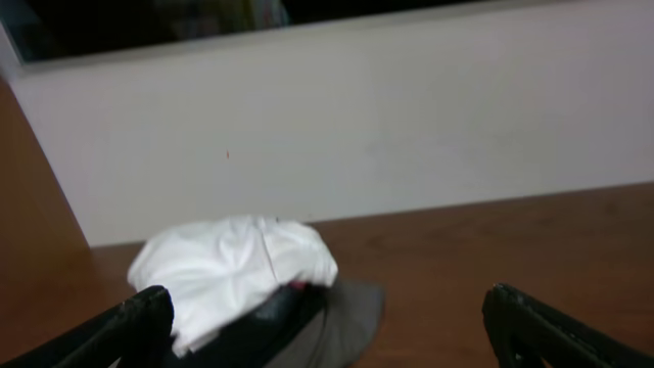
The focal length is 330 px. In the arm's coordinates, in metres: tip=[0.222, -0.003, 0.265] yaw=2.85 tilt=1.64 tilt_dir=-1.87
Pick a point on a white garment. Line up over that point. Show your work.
White garment: pixel (230, 271)
Where the gripper would land: below the picture
Offset right in the picture ~ -0.115 m
Offset up in the picture ~ 0.206 m
Picture right, in the arm's axes = (cos(yaw), sin(yaw)) = (cos(2.85), sin(2.85)) = (-0.958, 0.287)
Picture up, in the arm's axes = (-sin(yaw), cos(yaw)) = (-0.287, -0.958)
Move = offset right * picture right + offset up * picture up = -0.115 * (-0.958, 0.287) + 0.206 * (-0.287, -0.958) = (0.051, -0.230) m
New position = tip + move = (0.222, -0.003) + (0.051, -0.230) = (0.273, -0.233) m
Distance to move = sqrt(0.051**2 + (-0.230)**2) = 0.236 m
Lined up before moving (within 0.02 m)? 0.236 >= 0.02, so no
